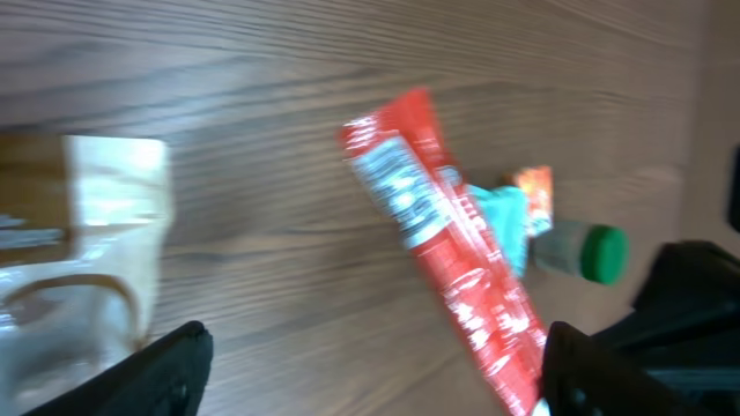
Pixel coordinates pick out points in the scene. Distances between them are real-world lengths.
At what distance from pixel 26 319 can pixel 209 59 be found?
16.8 cm

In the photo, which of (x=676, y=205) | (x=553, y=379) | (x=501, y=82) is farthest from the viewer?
(x=676, y=205)

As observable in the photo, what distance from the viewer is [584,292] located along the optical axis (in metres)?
0.565

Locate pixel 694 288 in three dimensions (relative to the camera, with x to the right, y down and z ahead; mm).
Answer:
(131, 32, 150)

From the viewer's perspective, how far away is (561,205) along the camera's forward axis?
0.490 meters

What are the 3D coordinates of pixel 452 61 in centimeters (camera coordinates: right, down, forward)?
(7.6, -13.6, 34.7)

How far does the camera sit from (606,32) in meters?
0.498

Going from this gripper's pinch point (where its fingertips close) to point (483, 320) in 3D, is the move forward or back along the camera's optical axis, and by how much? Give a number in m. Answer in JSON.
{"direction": "forward", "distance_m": 0.026}

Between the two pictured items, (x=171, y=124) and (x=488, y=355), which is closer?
(x=488, y=355)

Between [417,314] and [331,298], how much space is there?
0.340 ft

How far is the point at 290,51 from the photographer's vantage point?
259mm

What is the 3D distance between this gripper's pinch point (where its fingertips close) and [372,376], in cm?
27.7

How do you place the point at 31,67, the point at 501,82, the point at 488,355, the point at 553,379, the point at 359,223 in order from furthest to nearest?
1. the point at 501,82
2. the point at 359,223
3. the point at 31,67
4. the point at 488,355
5. the point at 553,379

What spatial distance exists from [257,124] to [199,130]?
1.46 inches

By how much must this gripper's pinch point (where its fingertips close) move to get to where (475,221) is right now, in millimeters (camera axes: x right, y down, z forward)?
(34, -30, 22)

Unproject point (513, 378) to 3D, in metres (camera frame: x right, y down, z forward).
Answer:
(0.049, 0.058, 0.128)

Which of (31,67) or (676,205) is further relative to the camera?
(676,205)

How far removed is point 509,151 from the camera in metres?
0.413

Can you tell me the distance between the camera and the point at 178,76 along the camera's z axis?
0.223 meters

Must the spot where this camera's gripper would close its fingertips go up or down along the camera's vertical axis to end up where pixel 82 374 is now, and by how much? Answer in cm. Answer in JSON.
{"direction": "down", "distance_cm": 5.3}

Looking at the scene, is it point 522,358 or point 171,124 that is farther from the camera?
point 171,124

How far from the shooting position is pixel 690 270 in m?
0.158

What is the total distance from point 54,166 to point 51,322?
3.08 inches

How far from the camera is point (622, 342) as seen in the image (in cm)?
14.2

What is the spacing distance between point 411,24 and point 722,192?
29.25 inches

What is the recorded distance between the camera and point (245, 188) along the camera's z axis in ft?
0.835

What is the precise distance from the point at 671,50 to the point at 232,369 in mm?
801
